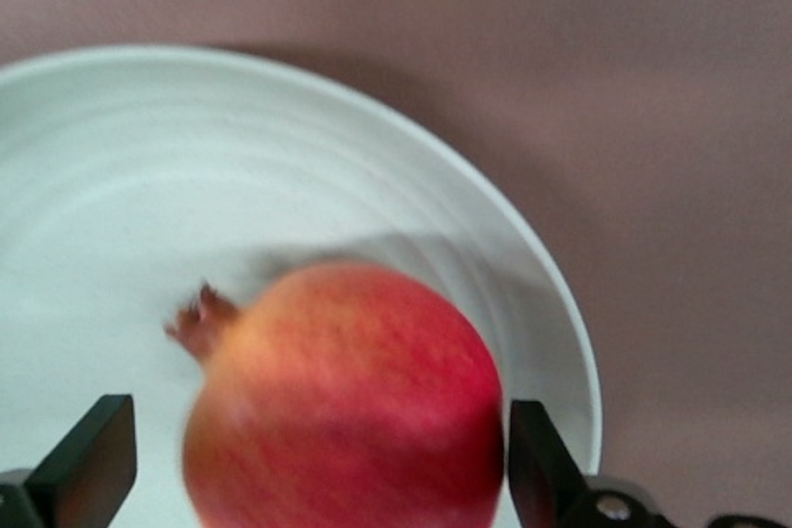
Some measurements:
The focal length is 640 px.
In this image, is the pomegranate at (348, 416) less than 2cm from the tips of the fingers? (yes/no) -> No
